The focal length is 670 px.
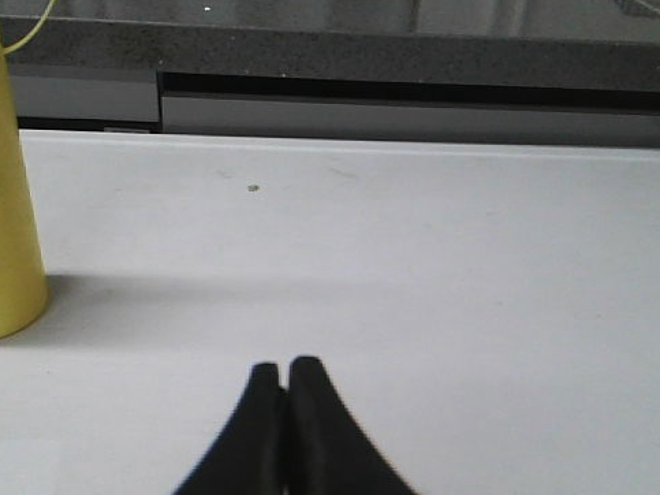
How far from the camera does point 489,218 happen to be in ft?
1.623

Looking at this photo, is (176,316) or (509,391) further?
(176,316)

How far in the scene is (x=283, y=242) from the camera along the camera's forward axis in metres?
0.447

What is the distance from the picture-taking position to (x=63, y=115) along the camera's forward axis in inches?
22.30

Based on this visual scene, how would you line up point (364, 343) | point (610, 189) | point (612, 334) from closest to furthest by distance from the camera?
1. point (364, 343)
2. point (612, 334)
3. point (610, 189)

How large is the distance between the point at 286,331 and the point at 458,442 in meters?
0.108

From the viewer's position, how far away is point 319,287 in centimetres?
40.9

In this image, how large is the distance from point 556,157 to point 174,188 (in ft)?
1.060

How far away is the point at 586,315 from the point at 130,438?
0.874 ft

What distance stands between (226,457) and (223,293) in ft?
1.041

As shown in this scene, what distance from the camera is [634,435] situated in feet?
1.093

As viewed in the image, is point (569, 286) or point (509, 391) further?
point (569, 286)

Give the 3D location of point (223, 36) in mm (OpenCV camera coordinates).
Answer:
(-83, -165, 519)

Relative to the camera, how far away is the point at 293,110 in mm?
576

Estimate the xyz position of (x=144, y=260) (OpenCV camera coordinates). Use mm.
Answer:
(-117, 8, 417)

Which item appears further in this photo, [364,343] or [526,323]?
[526,323]

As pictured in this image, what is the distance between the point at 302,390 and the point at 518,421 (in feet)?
0.847

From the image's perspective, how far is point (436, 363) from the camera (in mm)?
362

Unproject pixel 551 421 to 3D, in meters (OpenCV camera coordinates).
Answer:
(0.105, 0.083, 0.335)

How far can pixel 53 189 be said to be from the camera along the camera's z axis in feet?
1.580

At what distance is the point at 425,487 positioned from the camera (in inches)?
11.68

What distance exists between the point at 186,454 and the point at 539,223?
1.009 ft

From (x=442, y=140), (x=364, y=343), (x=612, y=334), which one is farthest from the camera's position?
(x=442, y=140)
